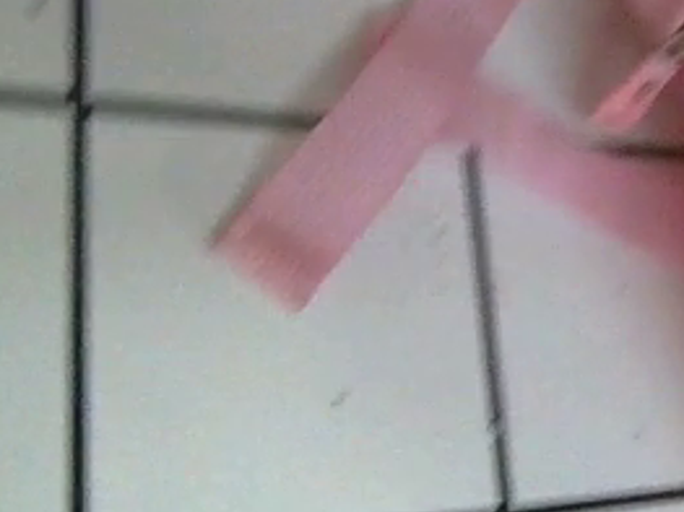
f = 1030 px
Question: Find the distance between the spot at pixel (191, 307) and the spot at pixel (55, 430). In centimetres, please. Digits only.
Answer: 3.8

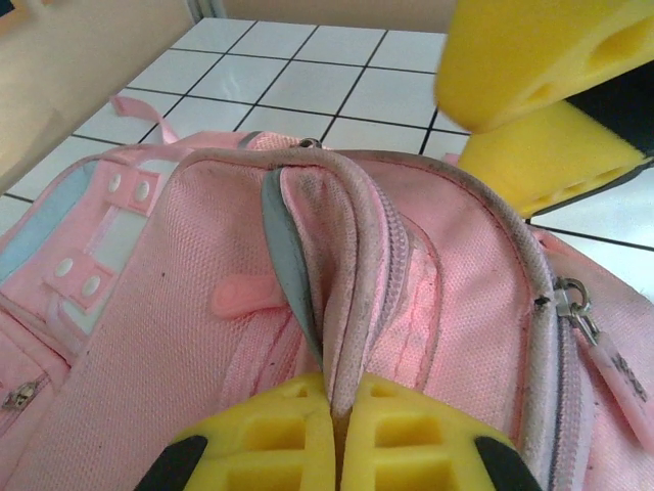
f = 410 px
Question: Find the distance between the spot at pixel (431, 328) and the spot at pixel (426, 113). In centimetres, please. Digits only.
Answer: 36.4

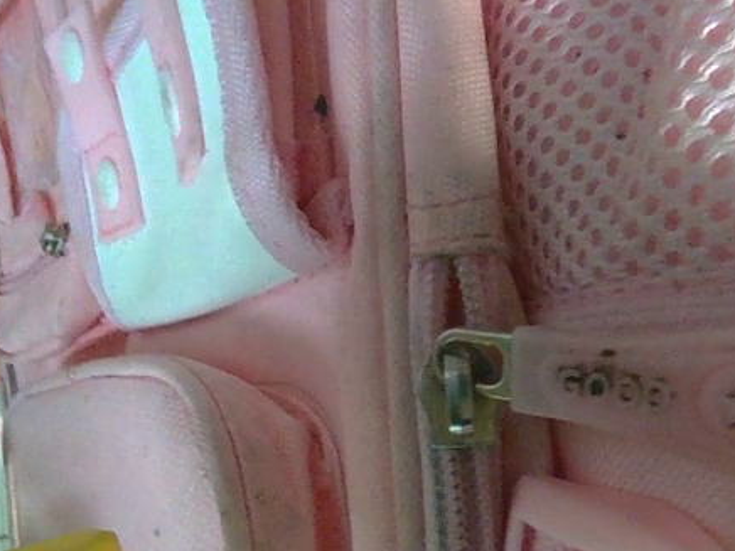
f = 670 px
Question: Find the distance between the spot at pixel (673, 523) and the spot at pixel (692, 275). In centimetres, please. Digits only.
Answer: 2.6

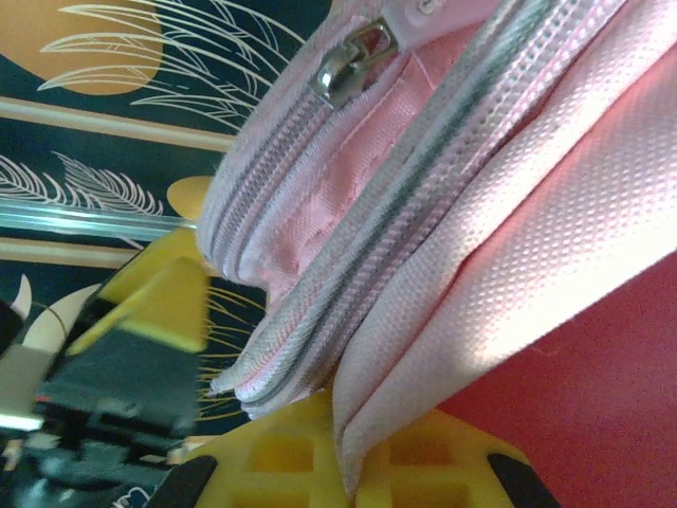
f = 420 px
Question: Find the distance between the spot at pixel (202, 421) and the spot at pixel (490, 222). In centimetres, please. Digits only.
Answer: 77.9

